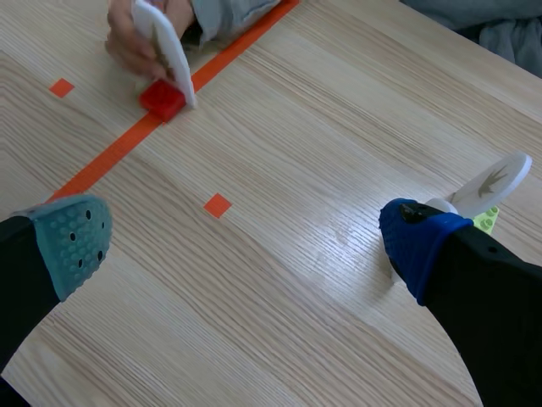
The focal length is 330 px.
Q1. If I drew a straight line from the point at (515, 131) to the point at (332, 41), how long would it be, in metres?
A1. Looks like 0.251 m.

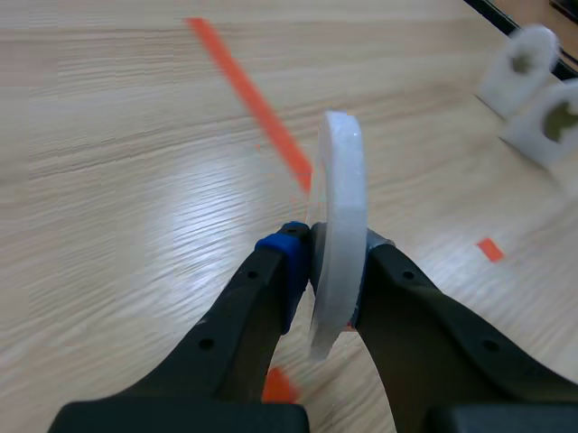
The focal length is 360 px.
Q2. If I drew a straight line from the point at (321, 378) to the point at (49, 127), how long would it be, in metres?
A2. Looks like 0.238 m.

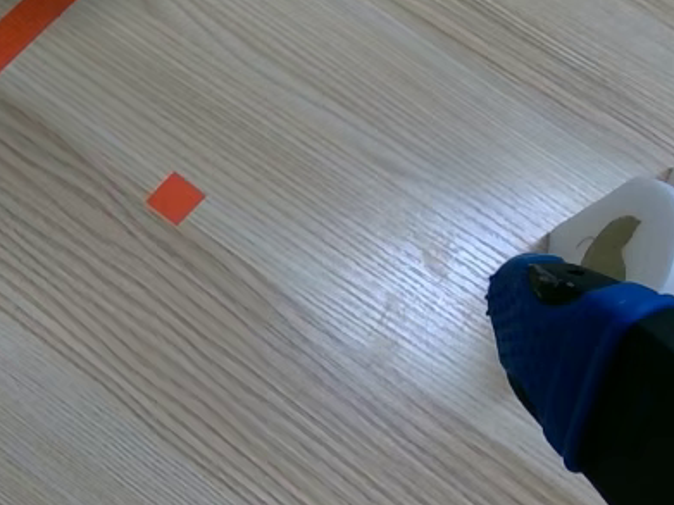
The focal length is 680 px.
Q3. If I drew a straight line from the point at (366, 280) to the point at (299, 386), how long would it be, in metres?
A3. Looks like 0.058 m.

